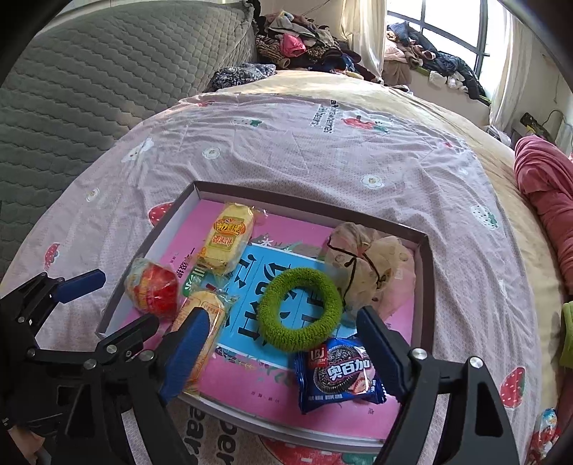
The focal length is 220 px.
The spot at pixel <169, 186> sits 30.6 centimeters from the camera.
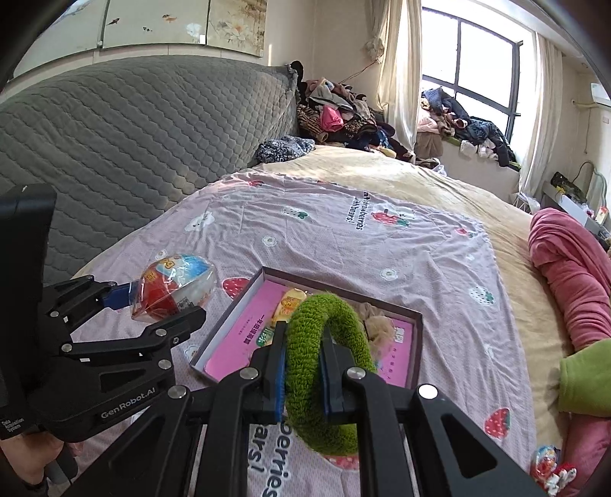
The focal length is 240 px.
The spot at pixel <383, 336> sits 31.3 centimeters from the camera.
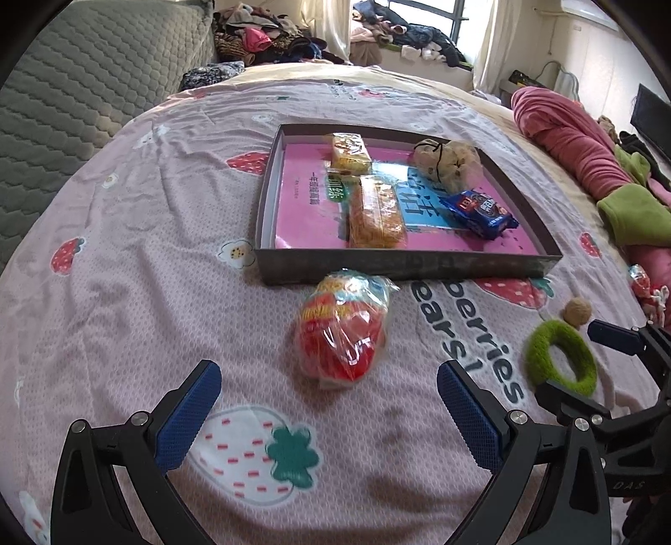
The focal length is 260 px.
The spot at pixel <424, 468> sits 11.0 centimeters from the camera.
